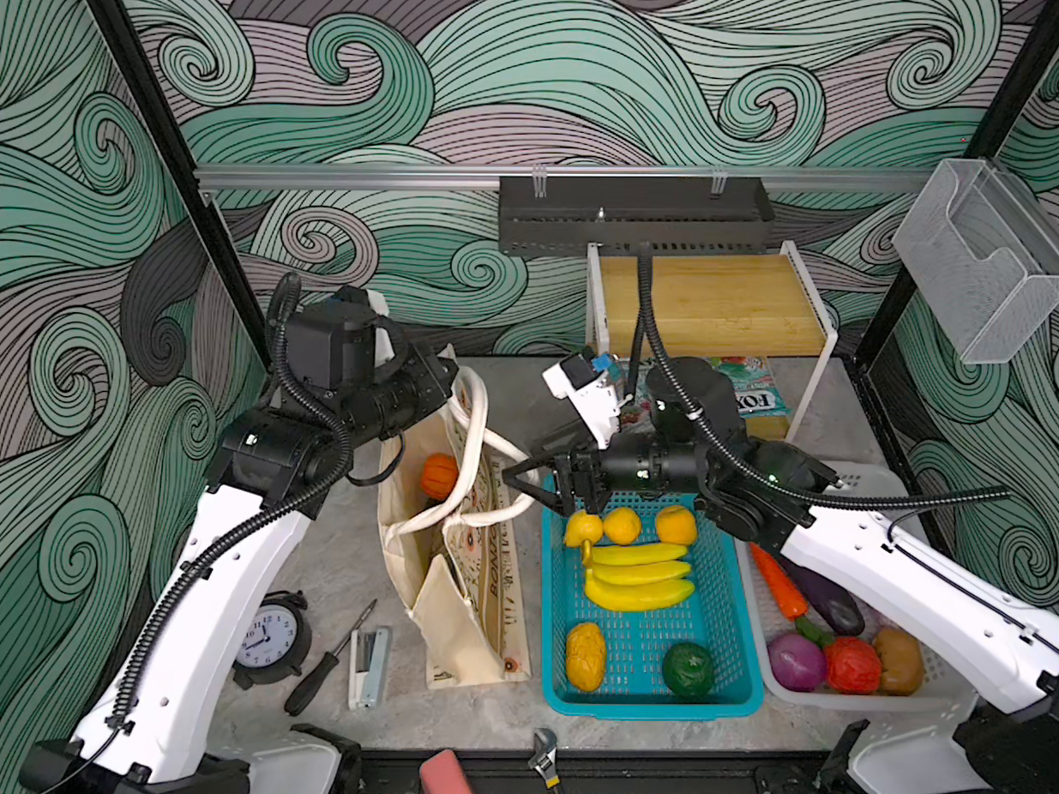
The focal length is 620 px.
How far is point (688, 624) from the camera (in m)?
0.897
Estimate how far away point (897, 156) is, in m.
0.960
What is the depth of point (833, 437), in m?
1.121
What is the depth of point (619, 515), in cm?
96.0
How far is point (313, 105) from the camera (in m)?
0.894
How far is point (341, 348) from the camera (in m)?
0.484
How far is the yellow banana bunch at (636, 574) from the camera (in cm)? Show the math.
Physical size ≈ 15.1 cm
Opposite edges: (584, 574), (688, 574)
Size in the image = 688 - 584 = 104 px
Distance from the camera = focal length × physical size / size in the image = 620 × 15.1 / 104 = 90.0 cm
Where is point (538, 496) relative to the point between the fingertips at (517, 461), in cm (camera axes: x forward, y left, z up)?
-5.0, -2.2, -2.9
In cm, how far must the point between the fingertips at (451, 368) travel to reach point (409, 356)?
10.8
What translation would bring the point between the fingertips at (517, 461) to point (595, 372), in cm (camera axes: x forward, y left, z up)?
-7.2, -7.5, 8.8
